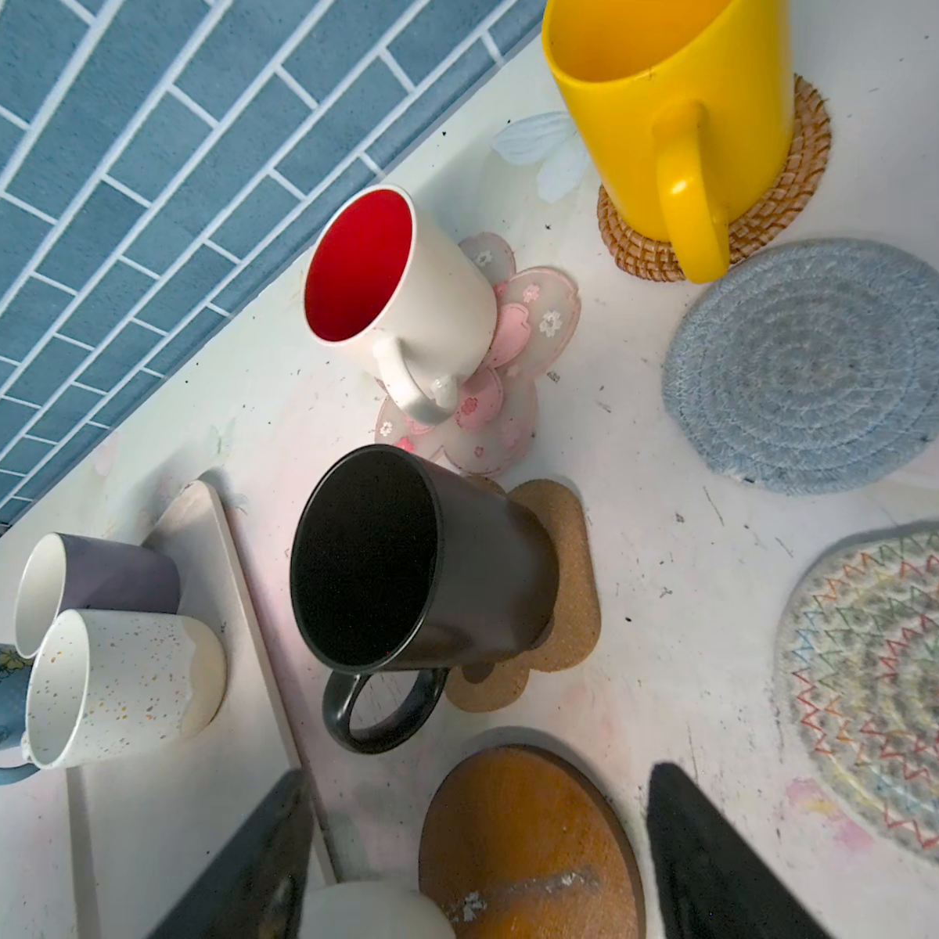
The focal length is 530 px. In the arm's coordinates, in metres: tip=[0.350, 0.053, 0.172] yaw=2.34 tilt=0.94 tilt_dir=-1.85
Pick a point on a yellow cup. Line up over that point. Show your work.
Yellow cup: at (671, 73)
Where the gripper would land: (686, 722)
Gap right in the picture ≈ 0.043 m (as if seen from straight overhead; perspective puts the point's pixel left of the landing spot)
Gap up in the picture ≈ 0.195 m
Picture right, in the arm's axes = (cos(yaw), sin(yaw)) = (cos(2.34), sin(2.34)) = (-0.696, 0.718)
Picture up, in the arm's axes = (-sin(yaw), cos(yaw)) = (-0.718, -0.696)
Move = gap right × picture right + gap up × picture up = 0.043 × (-0.696, 0.718) + 0.195 × (-0.718, -0.696) = (-0.170, -0.105) m
New position = tip + move = (0.350, 0.053) + (-0.170, -0.105) = (0.180, -0.052) m
Distance to move = √((-0.170)² + (-0.105)²) = 0.200 m
Lined up before the move (within 0.02 m)? 0.200 ≥ 0.02, so no
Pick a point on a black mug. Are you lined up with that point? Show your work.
Black mug: at (462, 591)
Where the gripper would land: (686, 722)
Gap right in the picture ≈ -0.052 m
Gap up in the picture ≈ 0.044 m
Picture right, in the arm's axes = (cos(yaw), sin(yaw)) = (cos(2.34), sin(2.34)) = (-0.696, 0.718)
Picture up, in the arm's axes = (-sin(yaw), cos(yaw)) = (-0.718, -0.696)
Move = gap right × picture right + gap up × picture up = -0.052 × (-0.696, 0.718) + 0.044 × (-0.718, -0.696) = (0.005, -0.068) m
New position = tip + move = (0.350, 0.053) + (0.005, -0.068) = (0.355, -0.015) m
Distance to move = √(0.005² + (-0.068)²) = 0.068 m
Lined up (within 0.02 m)? 0.068 ≥ 0.02, so no
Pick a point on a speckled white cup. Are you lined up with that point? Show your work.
Speckled white cup: at (128, 673)
Where the gripper would land: (686, 722)
Gap right in the picture ≈ -0.316 m
Gap up in the picture ≈ 0.014 m
Picture right, in the arm's axes = (cos(yaw), sin(yaw)) = (cos(2.34), sin(2.34)) = (-0.696, 0.718)
Picture up, in the arm's axes = (-sin(yaw), cos(yaw)) = (-0.718, -0.696)
Move = gap right × picture right + gap up × picture up = -0.316 × (-0.696, 0.718) + 0.014 × (-0.718, -0.696) = (0.210, -0.237) m
New position = tip + move = (0.350, 0.053) + (0.210, -0.237) = (0.560, -0.184) m
Distance to move = √(0.210² + (-0.237)²) = 0.317 m
Lined up (within 0.02 m)? 0.317 ≥ 0.02, so no
